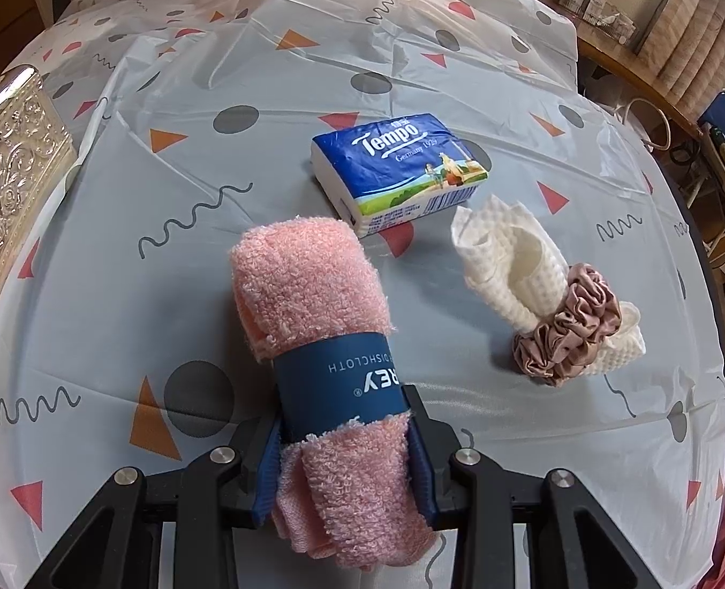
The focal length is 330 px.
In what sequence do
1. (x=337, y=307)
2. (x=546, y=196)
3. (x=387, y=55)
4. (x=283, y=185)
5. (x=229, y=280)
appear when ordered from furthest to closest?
(x=387, y=55)
(x=546, y=196)
(x=283, y=185)
(x=229, y=280)
(x=337, y=307)

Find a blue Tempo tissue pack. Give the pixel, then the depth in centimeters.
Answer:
[397, 167], 14.1 centimeters

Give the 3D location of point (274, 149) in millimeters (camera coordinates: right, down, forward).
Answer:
(-50, -86, 175)

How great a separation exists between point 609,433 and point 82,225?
1.060ft

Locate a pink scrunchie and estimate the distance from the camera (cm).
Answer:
(559, 317), 10.8 cm

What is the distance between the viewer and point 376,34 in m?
0.228

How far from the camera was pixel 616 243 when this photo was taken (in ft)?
0.597

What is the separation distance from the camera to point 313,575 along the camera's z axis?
9.2cm

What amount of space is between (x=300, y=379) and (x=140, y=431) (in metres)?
0.081

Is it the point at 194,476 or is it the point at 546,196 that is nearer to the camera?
the point at 194,476

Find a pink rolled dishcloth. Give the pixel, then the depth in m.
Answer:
(309, 300), 0.101 m

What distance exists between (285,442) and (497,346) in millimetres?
101

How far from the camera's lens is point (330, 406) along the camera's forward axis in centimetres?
9.0

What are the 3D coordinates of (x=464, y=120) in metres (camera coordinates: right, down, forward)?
(0.074, -0.125, 0.205)

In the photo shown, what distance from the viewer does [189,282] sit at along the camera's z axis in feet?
0.448

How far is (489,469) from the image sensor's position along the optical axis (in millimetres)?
70

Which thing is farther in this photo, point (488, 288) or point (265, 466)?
point (488, 288)

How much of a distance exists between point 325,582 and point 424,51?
1.236 feet

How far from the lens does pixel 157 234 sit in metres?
0.145

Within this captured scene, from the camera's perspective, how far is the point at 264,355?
102 mm
